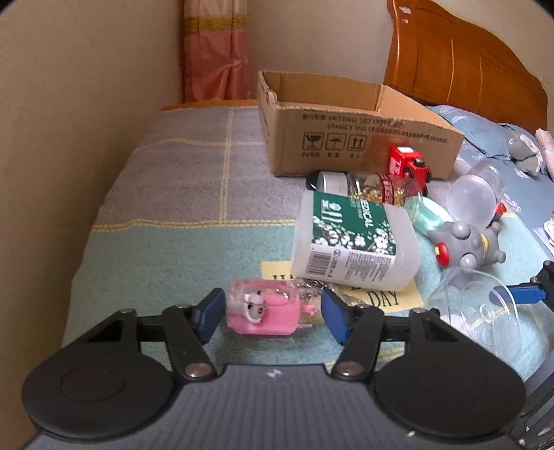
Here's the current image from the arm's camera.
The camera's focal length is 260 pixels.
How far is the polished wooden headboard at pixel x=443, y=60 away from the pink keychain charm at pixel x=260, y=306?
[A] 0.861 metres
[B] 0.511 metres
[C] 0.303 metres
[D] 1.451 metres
[D]
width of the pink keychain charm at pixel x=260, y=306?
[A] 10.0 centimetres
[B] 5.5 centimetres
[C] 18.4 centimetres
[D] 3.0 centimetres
[D]
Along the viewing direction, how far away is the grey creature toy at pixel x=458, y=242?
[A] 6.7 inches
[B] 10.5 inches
[A]
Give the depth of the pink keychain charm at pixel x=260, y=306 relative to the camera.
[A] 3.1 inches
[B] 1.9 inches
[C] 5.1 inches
[C]
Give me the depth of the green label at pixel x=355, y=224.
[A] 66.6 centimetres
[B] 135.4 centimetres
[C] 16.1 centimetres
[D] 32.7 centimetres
[C]
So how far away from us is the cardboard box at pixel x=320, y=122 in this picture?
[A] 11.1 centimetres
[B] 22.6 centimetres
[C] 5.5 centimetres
[B]
